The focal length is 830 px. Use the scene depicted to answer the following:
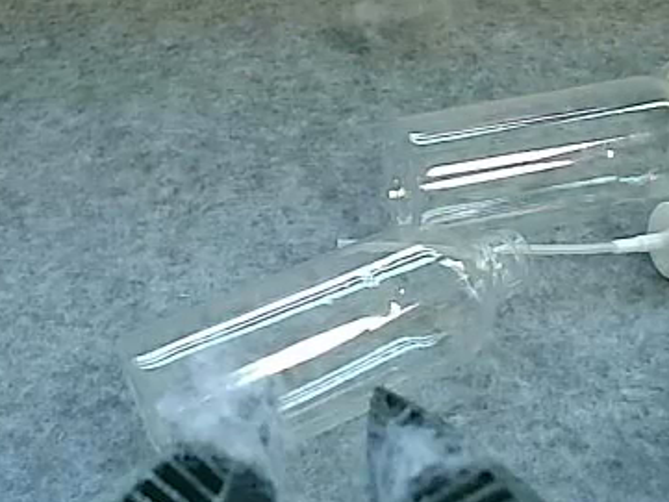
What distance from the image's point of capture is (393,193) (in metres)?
0.285

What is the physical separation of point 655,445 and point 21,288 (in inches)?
7.47

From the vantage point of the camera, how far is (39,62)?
0.342m

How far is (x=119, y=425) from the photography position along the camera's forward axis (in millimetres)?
224

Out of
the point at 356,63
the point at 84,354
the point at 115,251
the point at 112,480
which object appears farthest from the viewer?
the point at 356,63

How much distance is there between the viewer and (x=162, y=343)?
243 mm

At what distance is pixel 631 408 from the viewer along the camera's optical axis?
22.6 cm

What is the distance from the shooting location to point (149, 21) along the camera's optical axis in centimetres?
36.2

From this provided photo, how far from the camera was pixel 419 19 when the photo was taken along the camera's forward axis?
0.358 m

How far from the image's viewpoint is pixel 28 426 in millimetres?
224

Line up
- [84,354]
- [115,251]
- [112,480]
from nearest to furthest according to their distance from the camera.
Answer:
[112,480], [84,354], [115,251]

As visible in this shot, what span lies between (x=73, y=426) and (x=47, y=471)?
14mm

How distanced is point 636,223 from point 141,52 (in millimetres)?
204

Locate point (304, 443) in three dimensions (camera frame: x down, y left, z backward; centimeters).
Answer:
(5.1, 0.8, -21.9)

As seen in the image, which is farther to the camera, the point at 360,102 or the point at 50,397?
the point at 360,102

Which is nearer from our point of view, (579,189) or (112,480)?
(112,480)

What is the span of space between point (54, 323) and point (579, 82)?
0.695ft

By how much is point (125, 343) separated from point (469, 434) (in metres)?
0.102

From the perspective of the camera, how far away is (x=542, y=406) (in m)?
0.227

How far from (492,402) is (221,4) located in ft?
0.740

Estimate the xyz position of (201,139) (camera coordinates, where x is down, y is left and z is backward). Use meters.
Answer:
(-0.041, 0.049, -0.307)

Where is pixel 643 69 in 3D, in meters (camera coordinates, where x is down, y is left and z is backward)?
(-0.070, -0.119, -0.332)

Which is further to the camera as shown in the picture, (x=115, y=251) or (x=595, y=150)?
(x=595, y=150)
